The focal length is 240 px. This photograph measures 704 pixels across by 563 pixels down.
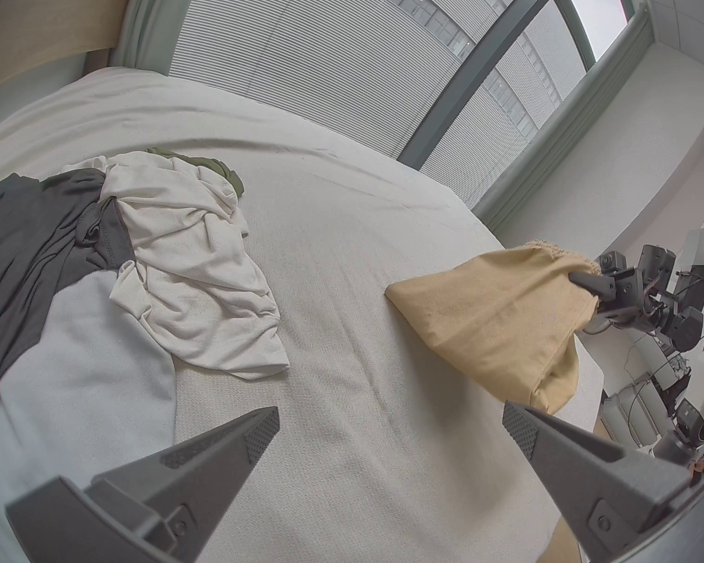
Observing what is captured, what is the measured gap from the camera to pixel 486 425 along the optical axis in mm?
256

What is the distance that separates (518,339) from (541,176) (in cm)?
200.3

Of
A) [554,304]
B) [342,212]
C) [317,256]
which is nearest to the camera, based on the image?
[554,304]

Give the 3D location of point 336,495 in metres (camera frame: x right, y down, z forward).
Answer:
(-0.018, 0.164, 0.147)

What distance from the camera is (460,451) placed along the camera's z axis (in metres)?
0.215

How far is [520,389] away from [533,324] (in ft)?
0.230

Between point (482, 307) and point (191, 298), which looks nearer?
point (191, 298)

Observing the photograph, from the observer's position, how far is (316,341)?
0.248 metres

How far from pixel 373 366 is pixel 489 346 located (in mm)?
125

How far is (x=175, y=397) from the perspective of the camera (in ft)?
0.486

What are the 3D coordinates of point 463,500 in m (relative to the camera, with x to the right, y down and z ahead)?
(0.106, 0.225, 0.171)

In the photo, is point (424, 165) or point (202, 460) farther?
point (424, 165)

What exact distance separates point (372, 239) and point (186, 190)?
1.011ft

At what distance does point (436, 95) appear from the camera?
1134 millimetres

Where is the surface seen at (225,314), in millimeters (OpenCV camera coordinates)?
(-115, 29, 206)

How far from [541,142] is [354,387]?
194.4 centimetres

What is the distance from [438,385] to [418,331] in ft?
0.251

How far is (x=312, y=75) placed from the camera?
36.16 inches

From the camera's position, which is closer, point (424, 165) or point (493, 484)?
point (493, 484)

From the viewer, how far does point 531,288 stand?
214 mm

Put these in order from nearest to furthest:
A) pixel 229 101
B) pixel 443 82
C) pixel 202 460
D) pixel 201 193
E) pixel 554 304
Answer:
1. pixel 202 460
2. pixel 554 304
3. pixel 201 193
4. pixel 229 101
5. pixel 443 82

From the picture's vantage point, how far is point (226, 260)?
8.75 inches

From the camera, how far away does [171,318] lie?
16.8 centimetres
